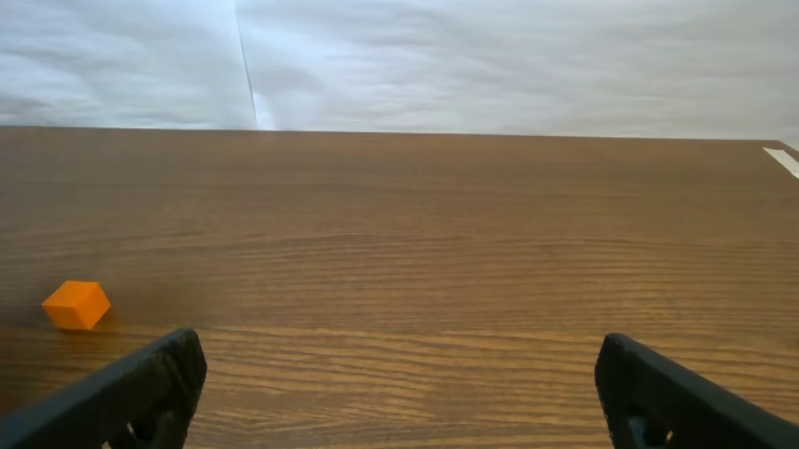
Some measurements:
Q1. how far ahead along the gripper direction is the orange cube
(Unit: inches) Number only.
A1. 5.3

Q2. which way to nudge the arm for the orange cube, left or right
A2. left

